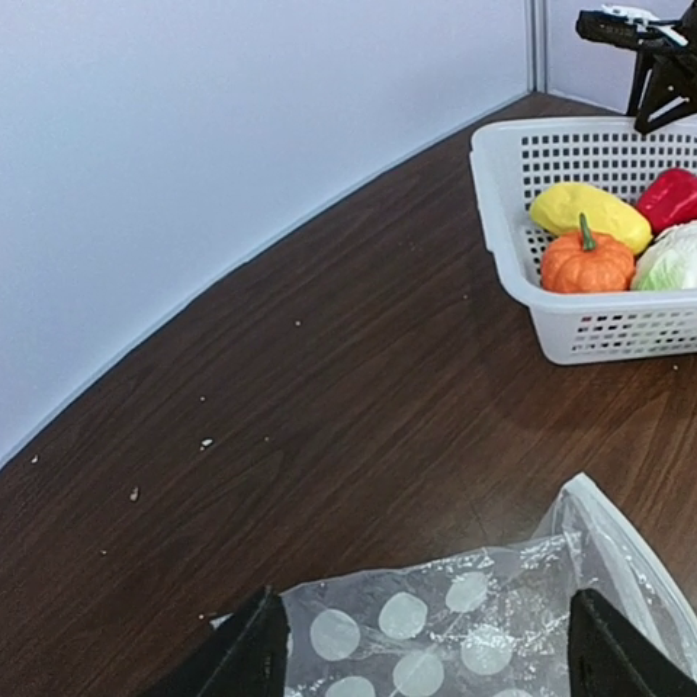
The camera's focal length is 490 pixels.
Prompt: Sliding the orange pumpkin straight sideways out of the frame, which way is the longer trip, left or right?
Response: left

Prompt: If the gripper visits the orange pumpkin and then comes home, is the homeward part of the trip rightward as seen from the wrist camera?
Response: no

